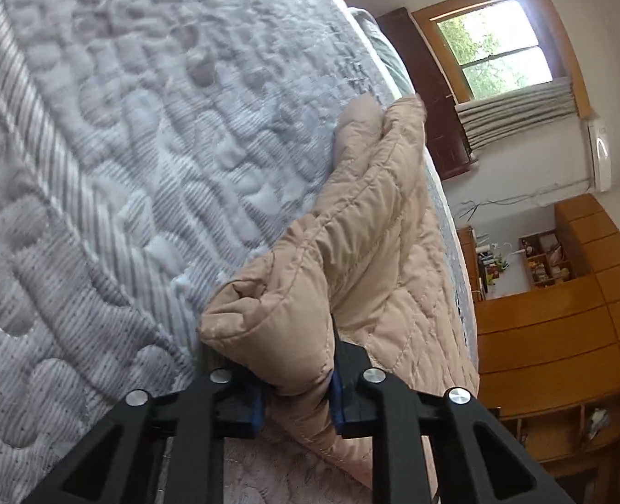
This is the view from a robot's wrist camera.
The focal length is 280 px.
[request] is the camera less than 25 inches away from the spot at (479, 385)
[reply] Nope.
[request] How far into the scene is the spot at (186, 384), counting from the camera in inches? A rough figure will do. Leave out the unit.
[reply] 4
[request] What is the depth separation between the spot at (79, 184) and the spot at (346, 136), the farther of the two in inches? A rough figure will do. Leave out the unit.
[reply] 5
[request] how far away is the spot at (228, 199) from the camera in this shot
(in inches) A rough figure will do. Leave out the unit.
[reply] 5
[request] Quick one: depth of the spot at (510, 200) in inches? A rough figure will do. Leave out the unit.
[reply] 101
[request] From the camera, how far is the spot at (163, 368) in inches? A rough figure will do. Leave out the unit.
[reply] 3
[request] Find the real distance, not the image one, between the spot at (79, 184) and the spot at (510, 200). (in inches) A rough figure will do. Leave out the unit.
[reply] 137
